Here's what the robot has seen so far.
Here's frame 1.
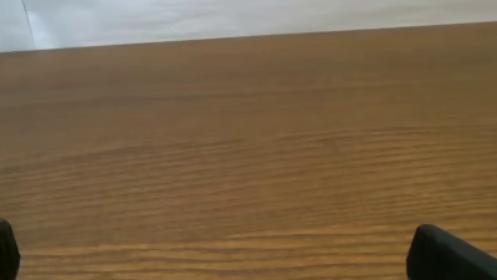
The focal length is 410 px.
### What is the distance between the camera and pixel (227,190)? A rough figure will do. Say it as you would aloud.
thirty-six centimetres

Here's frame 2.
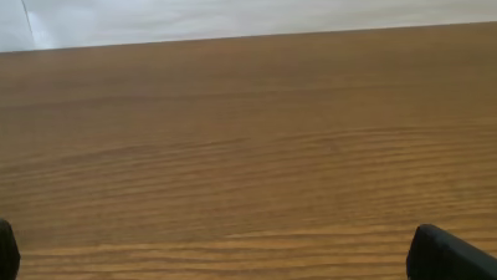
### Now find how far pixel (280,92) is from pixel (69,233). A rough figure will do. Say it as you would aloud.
twenty-nine centimetres

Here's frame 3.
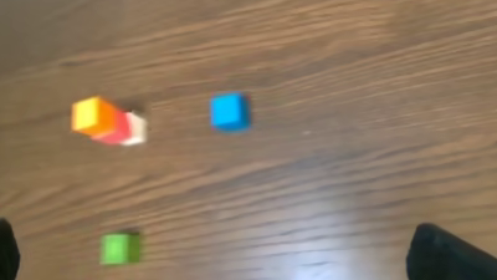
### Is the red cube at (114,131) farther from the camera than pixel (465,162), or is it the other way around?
the red cube at (114,131)

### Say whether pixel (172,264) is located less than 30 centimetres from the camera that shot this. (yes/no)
no

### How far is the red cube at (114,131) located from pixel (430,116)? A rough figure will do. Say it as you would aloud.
twenty-seven centimetres

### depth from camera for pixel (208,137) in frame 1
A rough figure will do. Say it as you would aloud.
forty-two centimetres

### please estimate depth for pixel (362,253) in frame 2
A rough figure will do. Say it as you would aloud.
thirty-one centimetres

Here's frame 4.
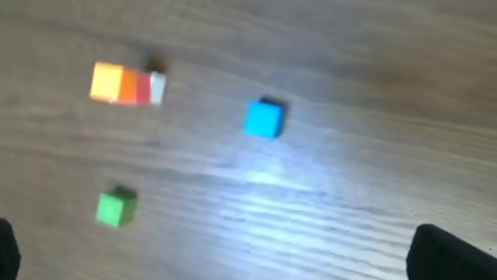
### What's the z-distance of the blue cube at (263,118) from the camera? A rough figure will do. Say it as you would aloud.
thirty-three centimetres

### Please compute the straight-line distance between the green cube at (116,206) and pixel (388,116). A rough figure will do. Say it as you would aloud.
twenty-five centimetres

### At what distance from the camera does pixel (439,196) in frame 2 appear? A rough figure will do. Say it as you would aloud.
thirty-five centimetres

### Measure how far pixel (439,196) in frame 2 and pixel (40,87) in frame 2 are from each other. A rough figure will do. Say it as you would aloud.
forty-six centimetres

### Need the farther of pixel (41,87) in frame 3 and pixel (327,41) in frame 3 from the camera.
pixel (41,87) in frame 3

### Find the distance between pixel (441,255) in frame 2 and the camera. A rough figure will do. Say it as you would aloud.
nine centimetres

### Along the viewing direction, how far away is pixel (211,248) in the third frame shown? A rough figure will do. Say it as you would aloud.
thirty-seven centimetres

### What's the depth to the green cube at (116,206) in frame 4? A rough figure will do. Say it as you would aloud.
thirty-seven centimetres

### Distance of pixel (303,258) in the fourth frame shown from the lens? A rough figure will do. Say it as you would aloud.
thirty-six centimetres

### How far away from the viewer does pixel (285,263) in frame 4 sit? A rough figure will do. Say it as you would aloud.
thirty-six centimetres

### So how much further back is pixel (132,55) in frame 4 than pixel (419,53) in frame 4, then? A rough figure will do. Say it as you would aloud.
six centimetres

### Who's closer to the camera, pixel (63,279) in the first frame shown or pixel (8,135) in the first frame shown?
pixel (63,279) in the first frame shown

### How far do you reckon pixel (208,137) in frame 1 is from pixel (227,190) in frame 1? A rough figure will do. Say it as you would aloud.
eight centimetres

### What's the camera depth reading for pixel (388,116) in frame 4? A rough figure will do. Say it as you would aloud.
thirty-four centimetres

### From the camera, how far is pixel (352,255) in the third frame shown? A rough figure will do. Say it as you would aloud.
thirty-three centimetres

